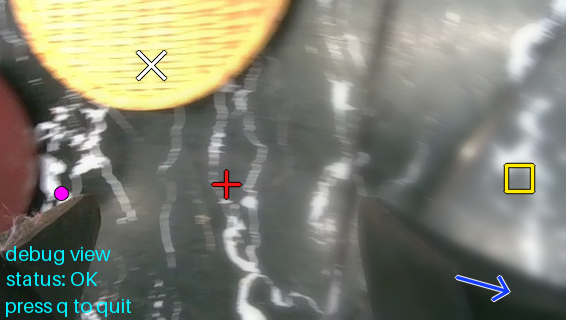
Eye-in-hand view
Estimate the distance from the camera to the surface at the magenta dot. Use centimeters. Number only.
31.4
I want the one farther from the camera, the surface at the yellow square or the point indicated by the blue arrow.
surface at the yellow square
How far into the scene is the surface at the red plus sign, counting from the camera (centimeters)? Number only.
28.3
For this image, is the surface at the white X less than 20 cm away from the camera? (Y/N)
N
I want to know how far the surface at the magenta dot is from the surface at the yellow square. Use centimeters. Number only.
27.2
